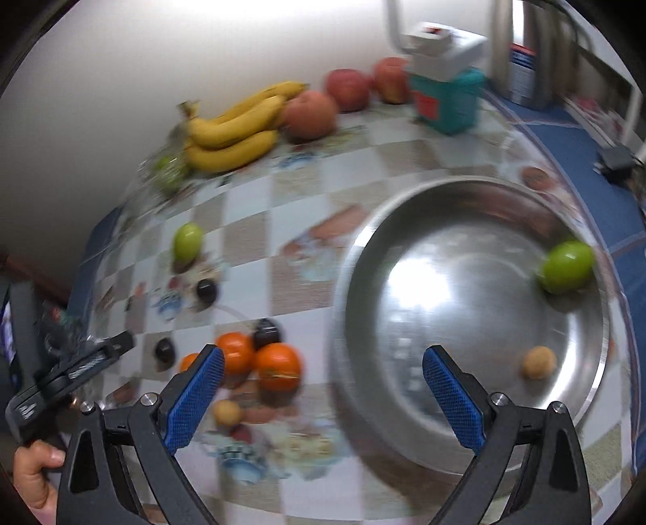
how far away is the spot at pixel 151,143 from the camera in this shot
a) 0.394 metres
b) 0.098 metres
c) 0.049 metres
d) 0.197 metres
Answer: a
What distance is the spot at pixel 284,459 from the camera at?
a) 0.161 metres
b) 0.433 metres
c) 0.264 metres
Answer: a
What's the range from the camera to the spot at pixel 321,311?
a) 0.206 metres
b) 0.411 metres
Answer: a
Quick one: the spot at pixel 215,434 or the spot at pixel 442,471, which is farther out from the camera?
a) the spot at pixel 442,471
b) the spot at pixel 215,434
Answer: b
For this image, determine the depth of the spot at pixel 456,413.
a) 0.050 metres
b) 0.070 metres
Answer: b
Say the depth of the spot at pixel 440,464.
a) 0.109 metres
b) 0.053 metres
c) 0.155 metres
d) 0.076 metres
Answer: a
